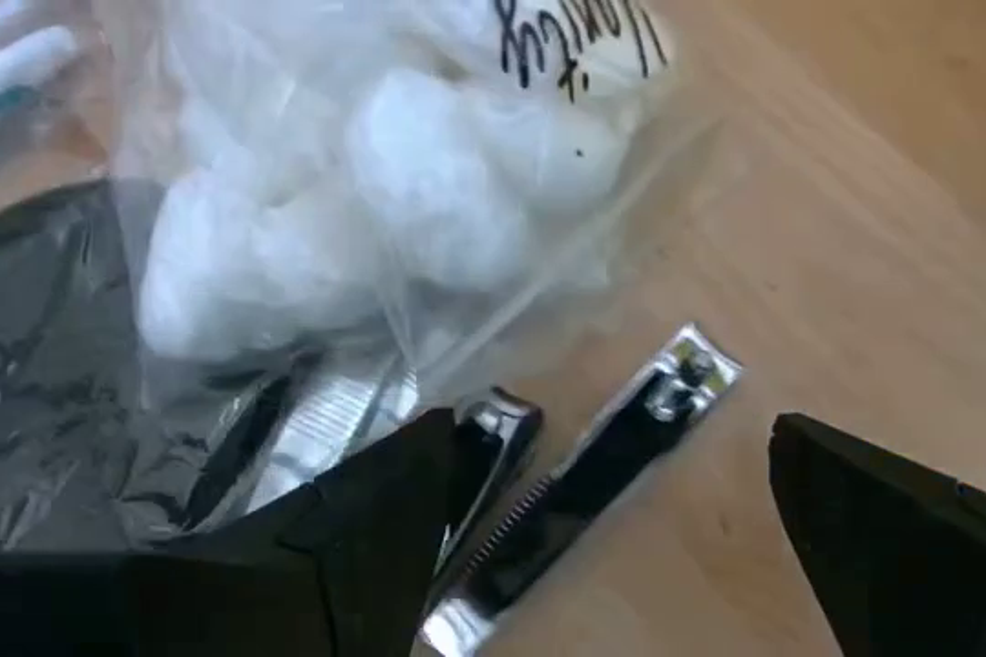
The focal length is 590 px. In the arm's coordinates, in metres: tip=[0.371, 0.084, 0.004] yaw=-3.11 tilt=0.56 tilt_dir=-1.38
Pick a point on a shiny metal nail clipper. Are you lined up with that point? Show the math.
Shiny metal nail clipper: at (592, 477)
Where the gripper would land: (607, 431)
Error right in the picture ≈ -0.003 m
Error up in the picture ≈ -0.009 m
Picture right, in the arm's axes = (cos(yaw), sin(yaw)) = (cos(-3.11), sin(-3.11)) = (-1.000, -0.032)
Picture up, in the arm's axes = (-sin(yaw), cos(yaw)) = (0.032, -1.000)
Move = error right × picture right + error up × picture up = -0.003 × (-1.000, -0.032) + (-0.009) × (0.032, -1.000) = (0.003, 0.009) m
Goal = tip + move = (0.371, 0.084) + (0.003, 0.009) = (0.374, 0.093) m
Distance to move = √(0.003² + 0.009²) = 0.009 m
Lined up (within 0.02 m)? 0.009 < 0.02, so yes
